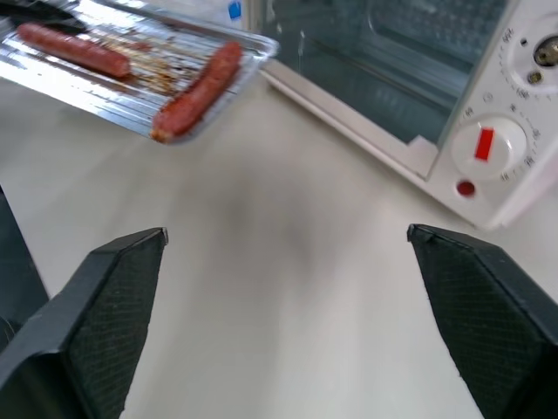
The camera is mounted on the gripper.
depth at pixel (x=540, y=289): 6.3 centimeters
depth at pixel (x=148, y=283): 8.6 centimeters
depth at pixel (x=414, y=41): 39.9 centimeters
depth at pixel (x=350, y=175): 32.6 centimeters
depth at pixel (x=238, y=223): 27.9 centimeters
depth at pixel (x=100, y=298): 6.3 centimeters
